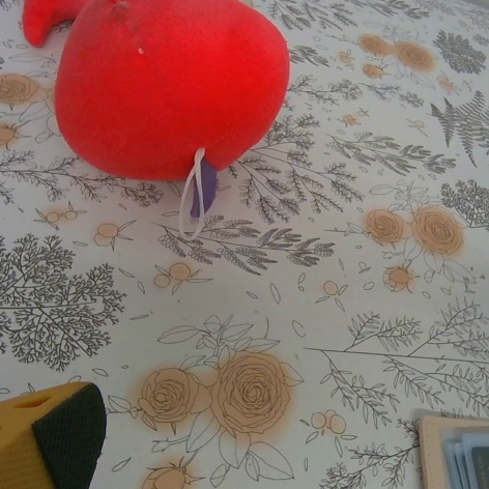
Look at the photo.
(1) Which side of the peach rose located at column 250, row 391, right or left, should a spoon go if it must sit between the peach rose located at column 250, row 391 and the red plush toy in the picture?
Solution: left
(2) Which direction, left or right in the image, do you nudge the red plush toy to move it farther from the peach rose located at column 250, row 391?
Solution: left
